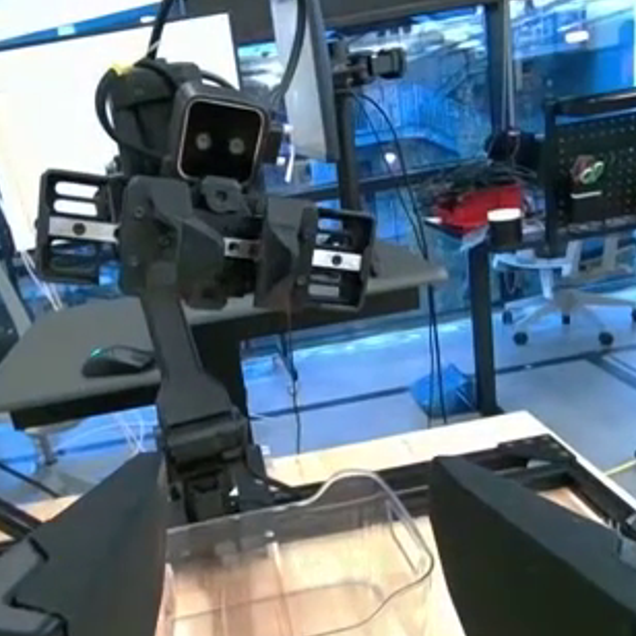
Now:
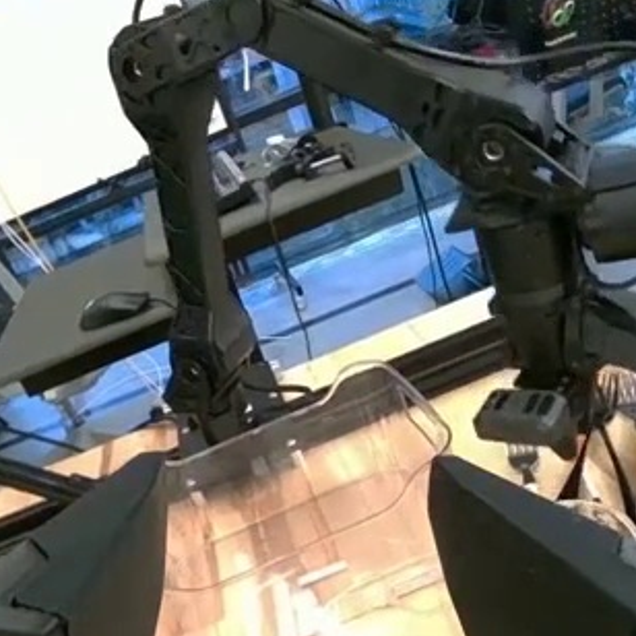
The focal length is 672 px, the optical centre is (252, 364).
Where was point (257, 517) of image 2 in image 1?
[222, 602]
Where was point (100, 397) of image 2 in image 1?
[78, 439]
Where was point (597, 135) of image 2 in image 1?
[604, 286]
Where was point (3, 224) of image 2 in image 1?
[23, 251]
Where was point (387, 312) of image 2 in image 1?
[376, 416]
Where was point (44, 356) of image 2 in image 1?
[39, 393]
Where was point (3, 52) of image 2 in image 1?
[62, 94]
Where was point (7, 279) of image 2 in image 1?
[15, 307]
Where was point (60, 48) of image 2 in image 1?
hidden
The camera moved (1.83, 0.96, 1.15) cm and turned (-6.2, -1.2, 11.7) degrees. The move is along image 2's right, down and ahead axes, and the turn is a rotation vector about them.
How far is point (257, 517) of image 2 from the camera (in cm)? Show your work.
In image 1: (222, 602)
Lens distortion: small
Without the rotation = (222, 602) rotated by (6.2, 1.2, -11.7) degrees = (277, 523)
Parallax in x = 277 − 257 = 20 px
Pixels from centre = 277 − 252 = 25 px
Depth = (focal length × move right − pixels from centre × move ahead) / parallax = (672 × 1.83 − 25 × 1.15) / 20 = (1229.76 − 28.75) / 20 = 1201.01 / 20 = 60.1 cm
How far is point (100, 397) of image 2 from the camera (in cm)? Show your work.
In image 1: (78, 439)
Lens distortion: small
Without the rotation = (78, 439) rotated by (6.2, 1.2, -11.7) degrees = (106, 398)
Parallax in x = 106 − 100 = 6 px, too small to triangulate
Depth ≈ 297.7 cm
